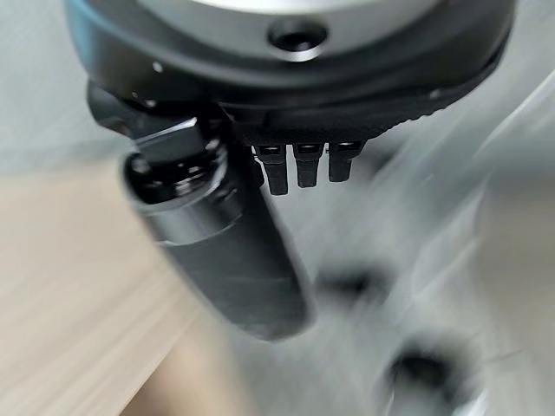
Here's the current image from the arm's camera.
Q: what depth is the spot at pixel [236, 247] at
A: From the viewpoint of this photo, the spot at pixel [236, 247] is 69 mm away.
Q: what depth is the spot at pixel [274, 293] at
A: From the viewpoint of this photo, the spot at pixel [274, 293] is 92 mm away.
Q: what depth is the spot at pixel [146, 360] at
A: From the viewpoint of this photo, the spot at pixel [146, 360] is 623 mm away.
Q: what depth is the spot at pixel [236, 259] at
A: From the viewpoint of this photo, the spot at pixel [236, 259] is 73 mm away.
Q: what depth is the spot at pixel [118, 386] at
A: From the viewpoint of this photo, the spot at pixel [118, 386] is 524 mm away.
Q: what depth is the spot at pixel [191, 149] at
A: From the viewpoint of this photo, the spot at pixel [191, 149] is 54 mm away.
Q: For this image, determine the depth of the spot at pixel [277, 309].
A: The depth of the spot at pixel [277, 309] is 100 mm.
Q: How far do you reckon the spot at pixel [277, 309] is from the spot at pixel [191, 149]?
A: The actual distance between the spot at pixel [277, 309] and the spot at pixel [191, 149] is close to 70 mm.
